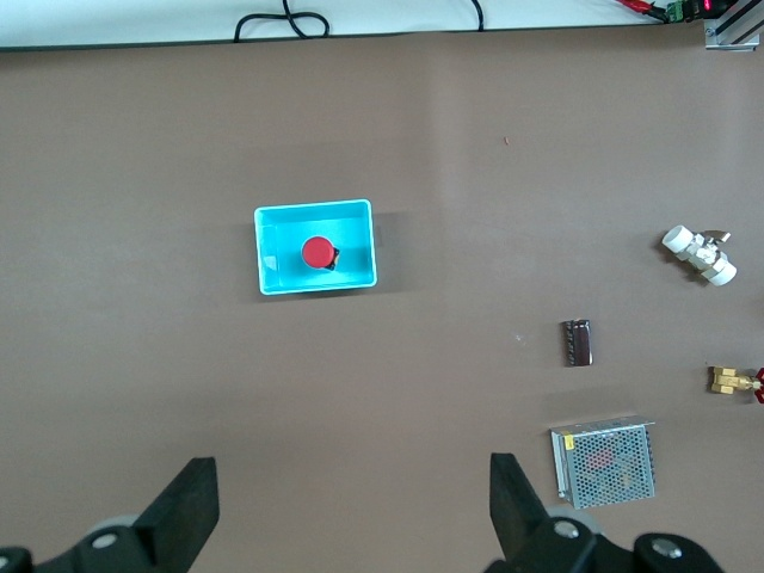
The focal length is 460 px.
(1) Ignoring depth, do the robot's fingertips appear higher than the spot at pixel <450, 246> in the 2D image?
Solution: No.
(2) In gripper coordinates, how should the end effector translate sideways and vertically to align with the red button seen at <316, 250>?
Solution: It's 74 millimeters left and 77 millimeters up in the gripper's frame.
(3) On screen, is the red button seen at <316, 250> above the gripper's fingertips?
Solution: Yes.
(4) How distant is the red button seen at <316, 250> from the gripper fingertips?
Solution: 419 millimeters in a straight line.
